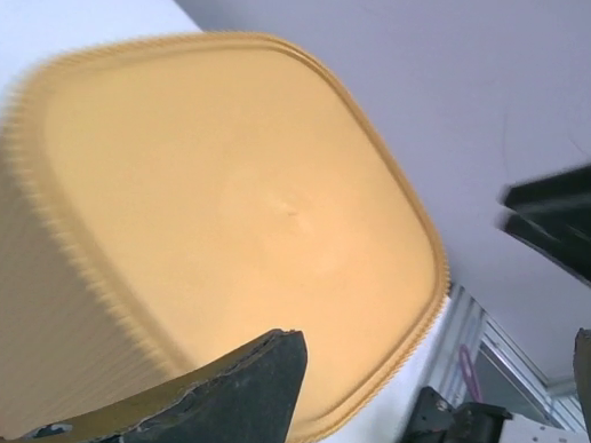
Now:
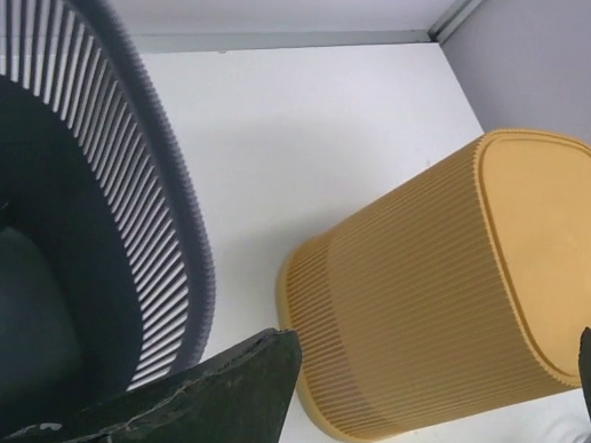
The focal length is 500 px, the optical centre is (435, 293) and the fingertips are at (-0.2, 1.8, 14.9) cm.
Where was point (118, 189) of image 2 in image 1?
out of view
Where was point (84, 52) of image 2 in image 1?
out of view
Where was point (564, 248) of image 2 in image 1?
[266, 225]
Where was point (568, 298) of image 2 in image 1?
[290, 298]
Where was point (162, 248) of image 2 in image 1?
out of view
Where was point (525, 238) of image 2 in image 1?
[183, 244]
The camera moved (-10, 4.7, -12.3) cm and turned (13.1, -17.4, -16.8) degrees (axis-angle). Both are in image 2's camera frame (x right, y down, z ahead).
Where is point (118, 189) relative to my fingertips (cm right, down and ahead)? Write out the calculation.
In image 1: out of view, so can't triangulate
Estimated depth ≈ 27.1 cm
Right of the camera ≈ -17.4 cm
Down from the camera ≈ -5.8 cm
Offset = (right, down, depth) − fingertips = (-17.4, -5.8, 27.1) − (-0.2, 1.8, 14.9) = (-17.2, -7.6, 12.2) cm
Between the fingers? no
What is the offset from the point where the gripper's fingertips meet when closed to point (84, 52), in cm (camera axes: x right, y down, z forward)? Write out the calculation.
In image 1: out of view, so can't triangulate
Estimated depth ≈ 23.2 cm
Right of the camera ≈ -16.7 cm
Down from the camera ≈ -11.6 cm
Offset = (right, down, depth) − fingertips = (-16.7, -11.6, 23.2) − (-0.2, 1.8, 14.9) = (-16.5, -13.4, 8.3) cm
Between the fingers? no
